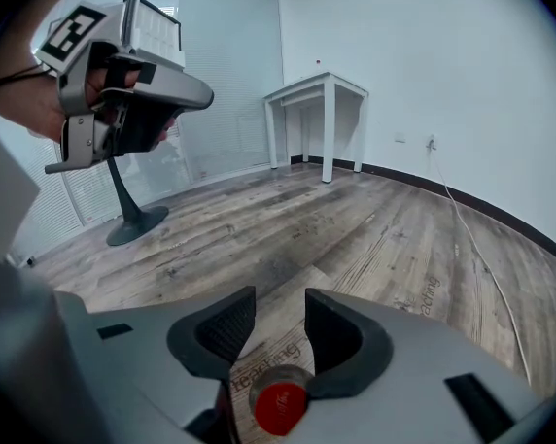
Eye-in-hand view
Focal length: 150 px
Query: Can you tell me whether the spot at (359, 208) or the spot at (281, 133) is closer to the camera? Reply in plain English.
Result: Looking at the spot at (359, 208) and the spot at (281, 133), what sits nearer the lens is the spot at (359, 208).
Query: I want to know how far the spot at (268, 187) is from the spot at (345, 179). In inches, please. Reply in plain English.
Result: The actual distance between the spot at (268, 187) and the spot at (345, 179) is close to 24.9 inches.
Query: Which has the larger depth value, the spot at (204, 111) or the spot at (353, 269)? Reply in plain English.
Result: Checking the spot at (204, 111) against the spot at (353, 269), the farther from the camera turns out to be the spot at (204, 111).
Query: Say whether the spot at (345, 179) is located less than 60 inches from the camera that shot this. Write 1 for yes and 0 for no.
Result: 1
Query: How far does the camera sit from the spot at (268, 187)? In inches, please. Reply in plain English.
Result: The photo places the spot at (268, 187) at a depth of 39.6 inches.
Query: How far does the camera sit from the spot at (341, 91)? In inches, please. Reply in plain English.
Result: Seen from the camera, the spot at (341, 91) lies at a depth of 32.5 inches.
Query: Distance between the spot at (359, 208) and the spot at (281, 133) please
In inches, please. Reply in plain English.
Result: From the spot at (359, 208) to the spot at (281, 133) it is 50.6 inches.
